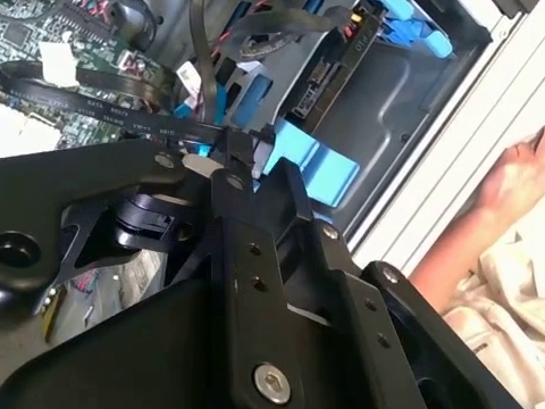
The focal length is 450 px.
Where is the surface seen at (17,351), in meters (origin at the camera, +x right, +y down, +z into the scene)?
(-0.036, 0.021, 0.061)

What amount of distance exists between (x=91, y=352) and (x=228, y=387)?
2.0cm

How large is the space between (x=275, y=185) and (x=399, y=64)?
153mm

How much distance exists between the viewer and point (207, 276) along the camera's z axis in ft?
0.318

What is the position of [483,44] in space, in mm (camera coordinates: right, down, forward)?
(100, -76, 218)

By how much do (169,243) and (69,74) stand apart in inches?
4.37

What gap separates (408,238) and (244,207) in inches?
17.60

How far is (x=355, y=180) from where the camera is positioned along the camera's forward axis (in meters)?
0.253

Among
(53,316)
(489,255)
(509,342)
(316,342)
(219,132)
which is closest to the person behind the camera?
(316,342)

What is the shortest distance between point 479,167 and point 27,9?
0.471 meters

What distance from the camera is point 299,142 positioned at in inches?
8.23

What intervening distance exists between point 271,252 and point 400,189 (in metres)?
0.155

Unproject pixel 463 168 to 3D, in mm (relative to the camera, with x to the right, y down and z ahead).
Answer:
(212, -40, 511)

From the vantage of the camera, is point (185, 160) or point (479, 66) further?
point (479, 66)

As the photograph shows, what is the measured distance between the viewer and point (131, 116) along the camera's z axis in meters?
0.151

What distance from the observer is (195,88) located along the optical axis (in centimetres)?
25.6

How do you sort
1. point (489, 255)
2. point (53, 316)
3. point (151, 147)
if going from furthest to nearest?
point (489, 255)
point (53, 316)
point (151, 147)

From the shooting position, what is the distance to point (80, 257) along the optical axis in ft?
0.330

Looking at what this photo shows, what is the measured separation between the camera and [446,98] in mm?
226

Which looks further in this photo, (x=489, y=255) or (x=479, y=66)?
(x=489, y=255)

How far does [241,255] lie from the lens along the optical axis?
8.8 centimetres

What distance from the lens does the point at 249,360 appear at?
0.217 ft
